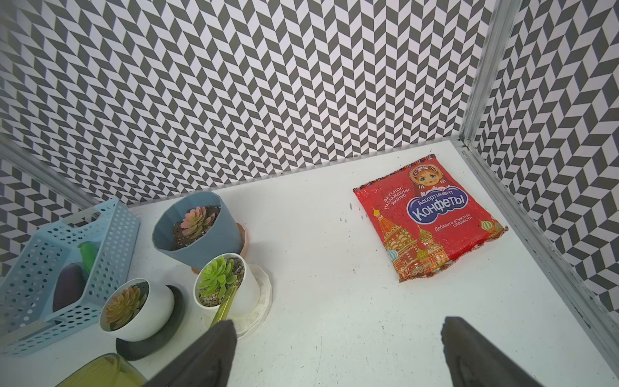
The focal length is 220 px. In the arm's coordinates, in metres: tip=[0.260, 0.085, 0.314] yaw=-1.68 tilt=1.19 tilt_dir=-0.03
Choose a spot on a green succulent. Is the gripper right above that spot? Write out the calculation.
Green succulent: pixel (218, 280)
Spot straight below the gripper: (366, 383)
Offset right in the image ≈ -0.233 m
Offset up in the image ≈ 0.122 m
Image right, in the arm's axes = (cos(yaw), sin(yaw)) = (cos(-1.68), sin(-1.68)) = (-0.109, -0.994)
Image up, in the arm's axes = (-sin(yaw), cos(yaw)) = (0.994, -0.109)
Move = offset right * image right + offset up * image up = -0.233 * (-0.109, -0.994) + 0.122 * (0.994, -0.109) = (0.147, 0.218) m
Goal = tip + move = (0.260, 0.085) + (0.147, 0.218) = (0.407, 0.303) m
Length of the move = sqrt(0.147^2 + 0.218^2) = 0.263 m
Lined up (within 0.02 m)? 0.263 >= 0.02, so no
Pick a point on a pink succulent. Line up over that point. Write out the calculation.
Pink succulent: pixel (196, 219)
Spot straight below the gripper: (366, 383)
Offset right in the image ≈ -0.304 m
Offset up in the image ≈ 0.231 m
Image right, in the arm's axes = (cos(yaw), sin(yaw)) = (cos(-1.68), sin(-1.68)) = (-0.109, -0.994)
Image up, in the arm's axes = (-sin(yaw), cos(yaw)) = (0.994, -0.109)
Move = offset right * image right + offset up * image up = -0.304 * (-0.109, -0.994) + 0.231 * (0.994, -0.109) = (0.263, 0.277) m
Goal = tip + move = (0.260, 0.085) + (0.263, 0.277) = (0.523, 0.362) m
Length of the move = sqrt(0.263^2 + 0.277^2) = 0.382 m
Lined up to begin with (within 0.02 m)? 0.382 >= 0.02, so no
